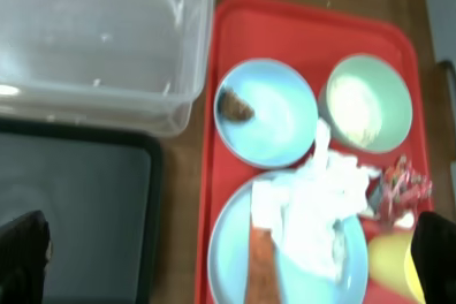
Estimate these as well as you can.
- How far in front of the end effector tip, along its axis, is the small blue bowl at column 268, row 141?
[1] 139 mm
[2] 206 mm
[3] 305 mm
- 3
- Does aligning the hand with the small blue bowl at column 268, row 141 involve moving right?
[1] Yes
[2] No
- 1
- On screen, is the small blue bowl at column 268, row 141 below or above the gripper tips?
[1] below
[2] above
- 2
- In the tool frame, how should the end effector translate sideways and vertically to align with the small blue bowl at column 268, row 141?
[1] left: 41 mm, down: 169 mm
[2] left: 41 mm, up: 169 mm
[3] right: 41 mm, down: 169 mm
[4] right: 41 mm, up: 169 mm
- 3
